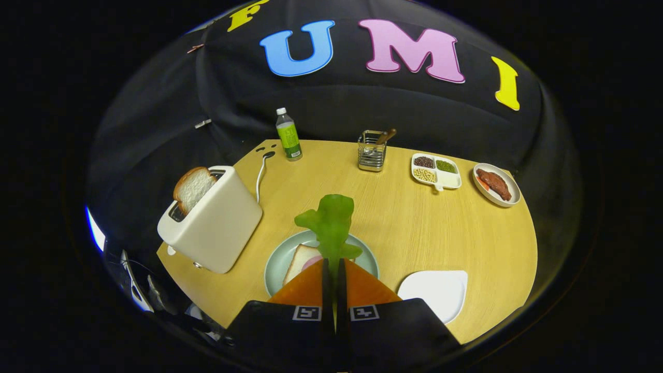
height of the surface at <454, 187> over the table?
Its height is 0.7 in.

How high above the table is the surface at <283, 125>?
It's 6.5 in up.

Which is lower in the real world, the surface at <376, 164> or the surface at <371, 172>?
It's the surface at <371, 172>.

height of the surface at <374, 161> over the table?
It's 1.6 in up.

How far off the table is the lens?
The camera is at 12.3 in.

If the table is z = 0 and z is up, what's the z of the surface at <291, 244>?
Its height is 0.9 in.

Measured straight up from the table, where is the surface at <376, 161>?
It's 1.6 in up.

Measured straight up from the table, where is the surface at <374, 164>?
Its height is 1.2 in.

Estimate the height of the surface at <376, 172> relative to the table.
Its height is 0.0 in.

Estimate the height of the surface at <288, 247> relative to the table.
Its height is 0.9 in.

